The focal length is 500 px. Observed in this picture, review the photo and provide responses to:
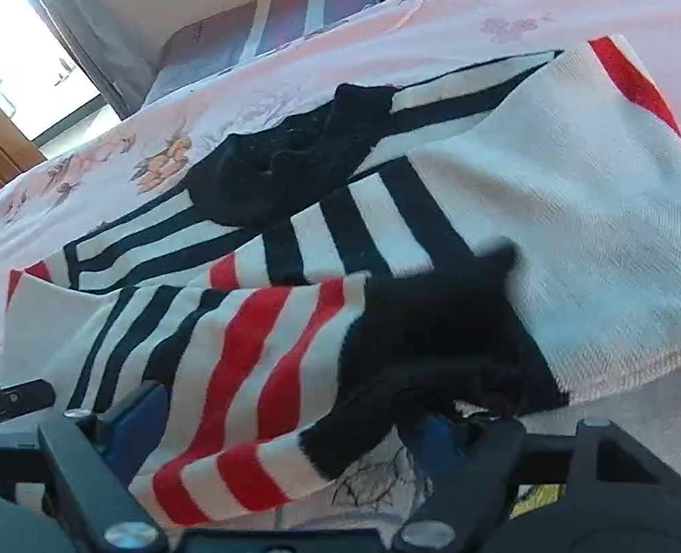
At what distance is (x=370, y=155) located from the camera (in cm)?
29.2

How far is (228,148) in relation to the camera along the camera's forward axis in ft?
1.14

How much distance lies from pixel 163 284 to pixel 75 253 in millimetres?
138

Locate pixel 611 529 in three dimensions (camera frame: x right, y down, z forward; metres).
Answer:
(0.038, 0.034, 0.055)

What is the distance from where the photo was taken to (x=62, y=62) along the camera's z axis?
303.5 centimetres

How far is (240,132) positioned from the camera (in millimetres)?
383

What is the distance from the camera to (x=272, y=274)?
25.2 centimetres

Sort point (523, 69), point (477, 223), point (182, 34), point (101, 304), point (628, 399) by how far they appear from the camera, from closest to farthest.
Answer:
point (628, 399)
point (477, 223)
point (523, 69)
point (101, 304)
point (182, 34)

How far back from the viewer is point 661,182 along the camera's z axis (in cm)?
18.1

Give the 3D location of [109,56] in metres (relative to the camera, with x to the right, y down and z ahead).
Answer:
(-0.859, -0.846, 1.647)

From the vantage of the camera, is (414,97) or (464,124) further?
(414,97)

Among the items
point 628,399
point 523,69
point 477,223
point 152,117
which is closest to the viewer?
point 628,399

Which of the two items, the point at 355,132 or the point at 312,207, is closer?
the point at 312,207

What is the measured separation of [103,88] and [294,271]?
190.6 centimetres

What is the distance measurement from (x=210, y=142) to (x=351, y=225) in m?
0.20

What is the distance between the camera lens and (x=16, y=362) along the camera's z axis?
304 mm

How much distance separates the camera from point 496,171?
22.6 centimetres

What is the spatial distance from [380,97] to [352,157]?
52 mm

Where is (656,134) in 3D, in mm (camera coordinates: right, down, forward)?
(149, -64, 195)

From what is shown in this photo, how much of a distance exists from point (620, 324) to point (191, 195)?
0.29 metres

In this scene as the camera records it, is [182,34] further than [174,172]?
Yes

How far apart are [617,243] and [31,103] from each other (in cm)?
407.0

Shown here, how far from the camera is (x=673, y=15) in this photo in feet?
0.84
